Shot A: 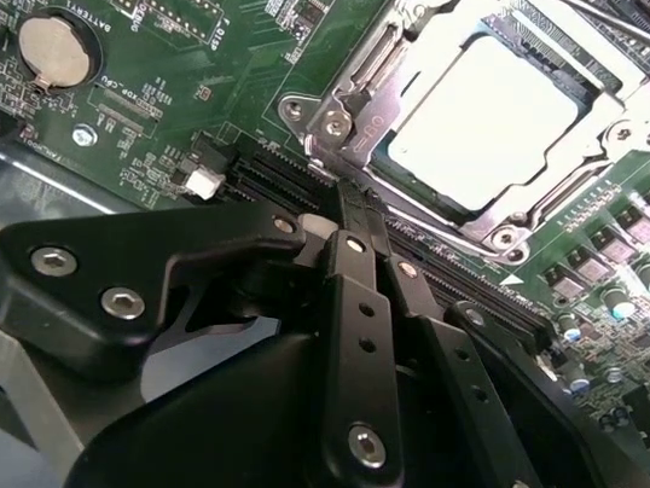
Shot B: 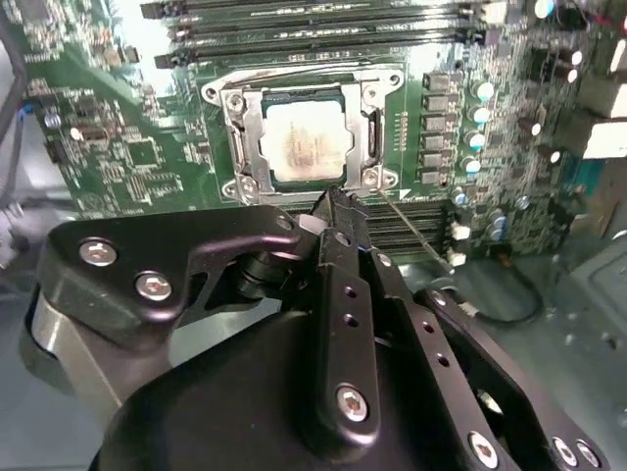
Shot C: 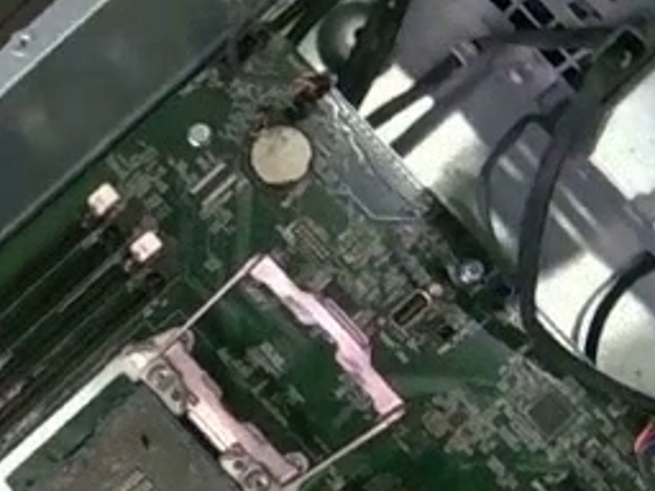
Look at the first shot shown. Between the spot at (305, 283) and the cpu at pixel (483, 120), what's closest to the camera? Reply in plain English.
In the depth comparison of the spot at (305, 283) and the cpu at pixel (483, 120), the closer one is the spot at (305, 283).
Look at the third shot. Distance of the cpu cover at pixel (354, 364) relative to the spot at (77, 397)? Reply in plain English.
Going straight from the spot at (77, 397) to the cpu cover at pixel (354, 364) covers 9.1 cm.
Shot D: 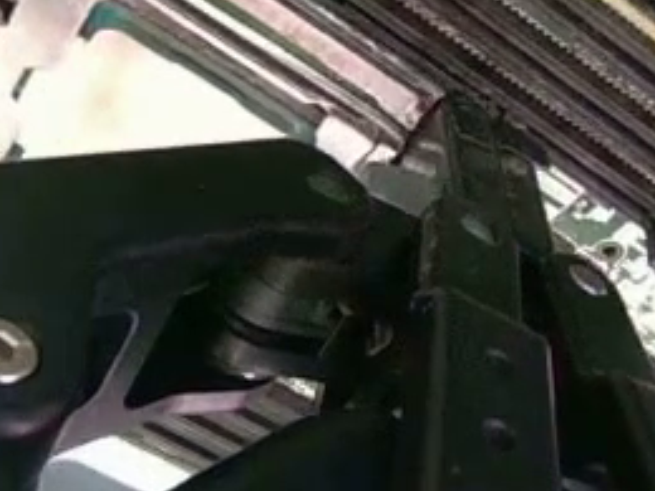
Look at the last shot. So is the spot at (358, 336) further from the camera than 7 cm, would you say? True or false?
true
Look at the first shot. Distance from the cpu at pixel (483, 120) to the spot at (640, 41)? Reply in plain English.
Measured in 3D, the distance from the spot at (640, 41) to the cpu at pixel (483, 120) is 4.5 cm.
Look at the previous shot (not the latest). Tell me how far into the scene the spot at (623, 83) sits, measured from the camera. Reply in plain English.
The spot at (623, 83) has a depth from the camera of 29.0 cm.
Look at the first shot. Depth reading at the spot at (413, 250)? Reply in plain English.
The spot at (413, 250) is at a depth of 17.1 cm.
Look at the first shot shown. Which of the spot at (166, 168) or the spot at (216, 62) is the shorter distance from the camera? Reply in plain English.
Of the spot at (166, 168) and the spot at (216, 62), nearest the camera position is the spot at (216, 62).
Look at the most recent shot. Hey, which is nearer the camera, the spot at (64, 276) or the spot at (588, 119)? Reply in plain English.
Of the spot at (588, 119) and the spot at (64, 276), the one nearer the lens is the spot at (64, 276).
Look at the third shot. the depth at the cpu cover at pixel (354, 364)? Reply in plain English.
As far as I can tell, the cpu cover at pixel (354, 364) is 34.0 cm from the camera.
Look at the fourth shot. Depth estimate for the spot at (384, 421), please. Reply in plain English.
Along the camera's viewing axis, the spot at (384, 421) is 8.7 cm out.
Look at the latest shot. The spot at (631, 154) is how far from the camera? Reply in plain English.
The range from the camera to the spot at (631, 154) is 16.8 cm.
